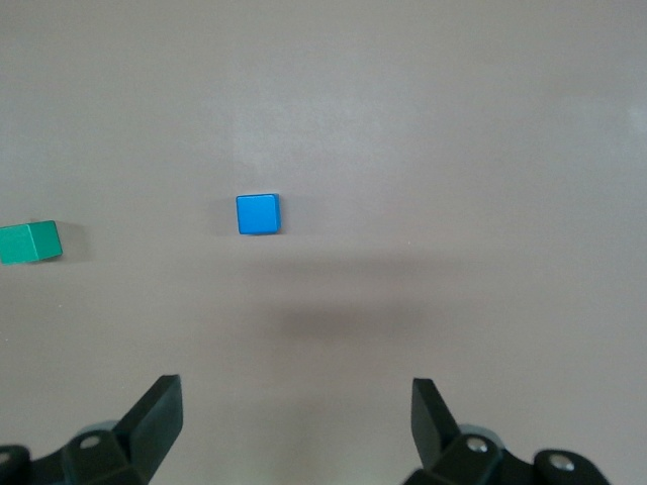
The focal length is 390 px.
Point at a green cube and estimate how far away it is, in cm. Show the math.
Position in the image: (25, 243)
Endpoints: (26, 223), (32, 261)
Span in the image = sqrt((32 - 26)^2 + (261 - 223)^2) = 38 px
Physical span: about 5.0 cm
Depth = focal length * physical span / span in the image = 390 * 5.0 / 38 = 51.3 cm
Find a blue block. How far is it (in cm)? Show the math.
Position in the image: (259, 211)
Endpoints: (237, 216), (279, 213)
Span in the image = sqrt((279 - 237)^2 + (216 - 213)^2) = 42 px
Physical span: about 5.5 cm
Depth = focal length * physical span / span in the image = 390 * 5.5 / 42 = 51.1 cm
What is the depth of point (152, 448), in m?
0.126
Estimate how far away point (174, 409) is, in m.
0.144
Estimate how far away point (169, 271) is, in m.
0.562
